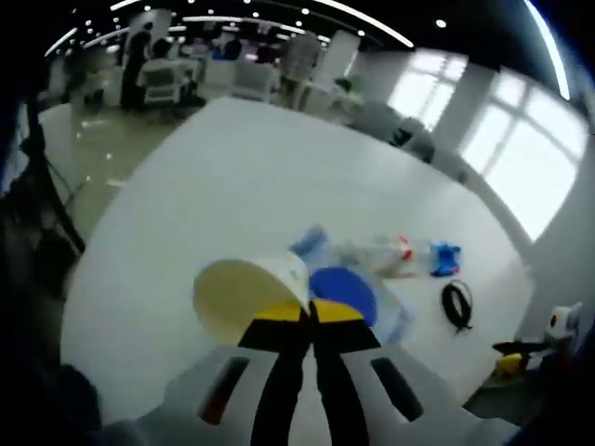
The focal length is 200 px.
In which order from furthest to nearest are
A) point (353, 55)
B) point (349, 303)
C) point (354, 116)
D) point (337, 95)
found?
point (353, 55) → point (337, 95) → point (354, 116) → point (349, 303)

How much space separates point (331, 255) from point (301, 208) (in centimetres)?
11.4

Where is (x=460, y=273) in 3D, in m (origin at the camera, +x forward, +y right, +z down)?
(0.396, 0.419, 0.150)

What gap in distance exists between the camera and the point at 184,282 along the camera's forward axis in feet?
0.637

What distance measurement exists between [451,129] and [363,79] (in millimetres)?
3194

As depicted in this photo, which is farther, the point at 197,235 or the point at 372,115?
the point at 372,115

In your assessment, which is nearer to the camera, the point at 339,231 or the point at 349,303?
the point at 349,303

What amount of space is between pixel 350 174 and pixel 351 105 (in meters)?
2.840

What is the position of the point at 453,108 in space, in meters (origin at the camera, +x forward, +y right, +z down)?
(2.042, 2.272, -1.688)

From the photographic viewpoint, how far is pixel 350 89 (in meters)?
2.896

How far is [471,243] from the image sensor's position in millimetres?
556

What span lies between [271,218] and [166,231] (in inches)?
6.62

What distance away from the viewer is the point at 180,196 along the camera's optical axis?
28.1cm

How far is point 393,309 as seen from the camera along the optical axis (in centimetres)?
25.5

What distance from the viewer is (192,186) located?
1.010ft

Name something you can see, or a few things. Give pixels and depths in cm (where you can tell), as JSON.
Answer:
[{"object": "floor", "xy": [102, 140]}, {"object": "white round table", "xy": [232, 177], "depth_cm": 36.1}, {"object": "cream paper cup", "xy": [244, 297]}]

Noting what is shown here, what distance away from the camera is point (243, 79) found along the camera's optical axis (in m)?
1.680

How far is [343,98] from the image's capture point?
2.667m
